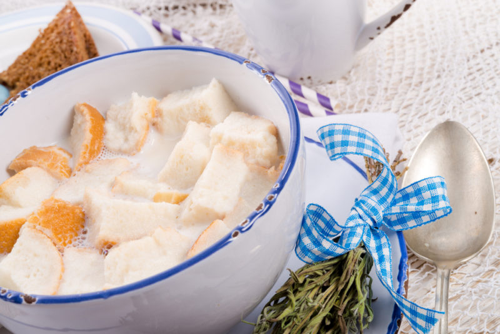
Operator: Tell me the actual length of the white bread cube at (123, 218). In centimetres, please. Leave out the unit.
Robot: 3.9
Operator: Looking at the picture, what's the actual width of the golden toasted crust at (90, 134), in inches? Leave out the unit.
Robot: 0.6
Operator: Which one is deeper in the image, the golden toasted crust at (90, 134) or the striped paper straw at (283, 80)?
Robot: striped paper straw
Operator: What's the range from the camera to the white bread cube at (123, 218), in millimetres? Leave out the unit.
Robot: 345
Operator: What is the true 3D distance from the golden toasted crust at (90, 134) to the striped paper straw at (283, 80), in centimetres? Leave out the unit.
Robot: 14.4
